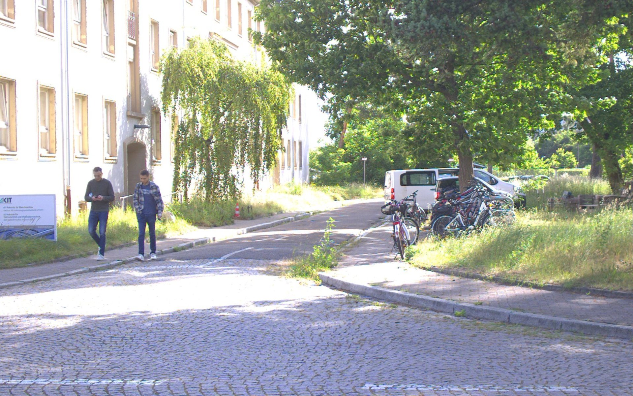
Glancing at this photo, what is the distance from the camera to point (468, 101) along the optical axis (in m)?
30.6

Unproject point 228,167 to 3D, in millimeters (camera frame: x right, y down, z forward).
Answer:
(-3357, -1051, 44302)

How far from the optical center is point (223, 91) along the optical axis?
42.4 m

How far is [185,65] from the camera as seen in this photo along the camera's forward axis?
138 feet

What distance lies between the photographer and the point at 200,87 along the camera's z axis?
138 feet

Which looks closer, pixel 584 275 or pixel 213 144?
pixel 584 275

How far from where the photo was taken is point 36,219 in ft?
78.1

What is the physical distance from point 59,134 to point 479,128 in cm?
1314

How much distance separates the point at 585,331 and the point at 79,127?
973 inches

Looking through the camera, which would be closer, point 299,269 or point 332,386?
point 332,386

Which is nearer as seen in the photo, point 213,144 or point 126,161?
point 126,161

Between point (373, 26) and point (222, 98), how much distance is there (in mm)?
11851

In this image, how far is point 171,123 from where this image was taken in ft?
148

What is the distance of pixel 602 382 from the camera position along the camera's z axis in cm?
832

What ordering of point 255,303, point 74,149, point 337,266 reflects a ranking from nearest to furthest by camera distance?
1. point 255,303
2. point 337,266
3. point 74,149

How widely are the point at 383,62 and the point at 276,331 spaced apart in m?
22.5

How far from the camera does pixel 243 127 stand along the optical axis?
42564 millimetres

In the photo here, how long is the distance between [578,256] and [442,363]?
324 inches

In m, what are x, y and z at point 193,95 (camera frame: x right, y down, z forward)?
(-4.78, -3.88, 44.66)

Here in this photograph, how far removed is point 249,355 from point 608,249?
28.6 feet

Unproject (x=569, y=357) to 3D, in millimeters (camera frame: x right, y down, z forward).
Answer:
(2190, 1394, 9685)

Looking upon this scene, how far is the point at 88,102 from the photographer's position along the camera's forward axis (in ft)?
117

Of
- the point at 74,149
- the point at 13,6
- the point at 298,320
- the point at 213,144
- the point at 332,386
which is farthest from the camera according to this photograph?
the point at 213,144
